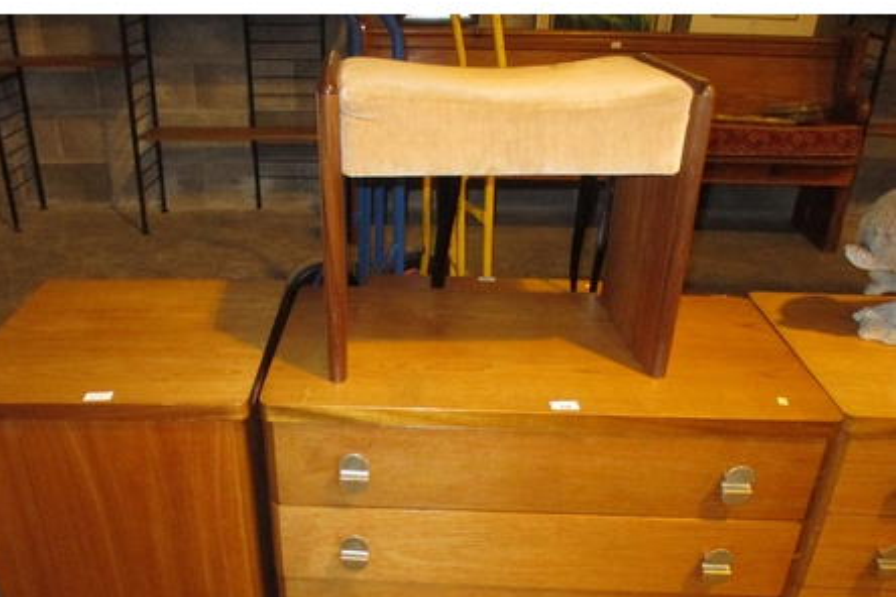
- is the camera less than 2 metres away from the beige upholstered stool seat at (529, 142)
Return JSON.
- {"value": true}
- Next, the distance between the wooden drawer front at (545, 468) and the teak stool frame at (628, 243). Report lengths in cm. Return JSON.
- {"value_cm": 38.4}
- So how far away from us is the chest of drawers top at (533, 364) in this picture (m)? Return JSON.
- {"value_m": 1.746}
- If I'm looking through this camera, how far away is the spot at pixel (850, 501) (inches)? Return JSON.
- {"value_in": 67.4}
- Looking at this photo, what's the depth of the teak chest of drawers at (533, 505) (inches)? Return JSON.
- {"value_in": 67.3}
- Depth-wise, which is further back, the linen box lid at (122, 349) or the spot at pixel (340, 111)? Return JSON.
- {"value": "linen box lid at (122, 349)"}
